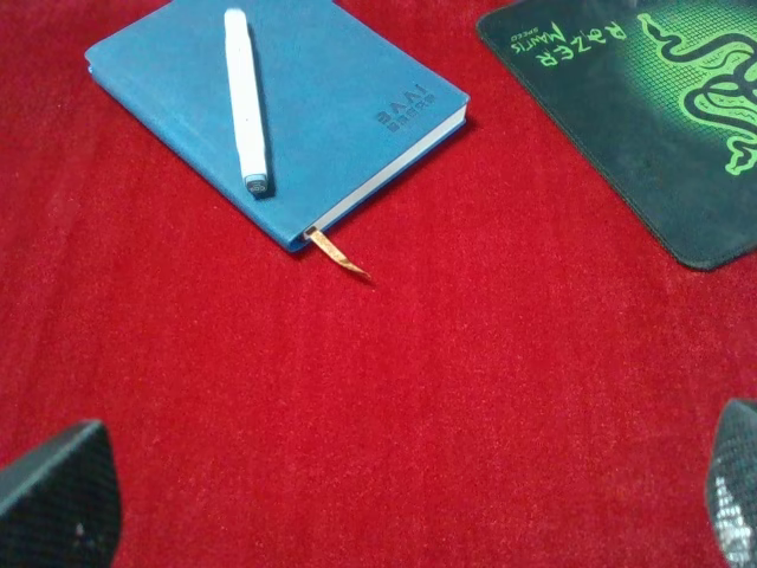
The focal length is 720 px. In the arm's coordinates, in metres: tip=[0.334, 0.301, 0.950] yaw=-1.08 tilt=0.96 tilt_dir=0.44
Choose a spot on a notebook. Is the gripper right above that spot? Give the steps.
Notebook: at (353, 109)
Spot straight below the gripper: below the picture
Gap right in the picture ≈ -0.007 m
Gap up in the picture ≈ 0.293 m
Picture right, in the arm's axes = (cos(yaw), sin(yaw)) = (cos(-1.08), sin(-1.08)) = (0.471, -0.882)
Picture up, in the arm's axes = (-sin(yaw), cos(yaw)) = (0.882, 0.471)
Move = gap right * picture right + gap up * picture up = -0.007 * (0.471, -0.882) + 0.293 * (0.882, 0.471) = (0.255, 0.144) m
Goal = tip + move = (0.334, 0.301) + (0.255, 0.144) = (0.589, 0.445) m
Length of the move = sqrt(0.255^2 + 0.144^2) = 0.293 m
Lined up (within 0.02 m)? 0.293 >= 0.02, so no
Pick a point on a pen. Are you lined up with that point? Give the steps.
Pen: at (240, 62)
Spot straight below the gripper: below the picture
Gap right in the picture ≈ -0.079 m
Gap up in the picture ≈ 0.326 m
Picture right, in the arm's axes = (cos(yaw), sin(yaw)) = (cos(-1.08), sin(-1.08)) = (0.471, -0.882)
Picture up, in the arm's axes = (-sin(yaw), cos(yaw)) = (0.882, 0.471)
Move = gap right * picture right + gap up * picture up = -0.079 * (0.471, -0.882) + 0.326 * (0.882, 0.471) = (0.250, 0.223) m
Goal = tip + move = (0.334, 0.301) + (0.250, 0.223) = (0.584, 0.524) m
Length of the move = sqrt(0.250^2 + 0.223^2) = 0.335 m
Lined up (within 0.02 m)? 0.335 >= 0.02, so no
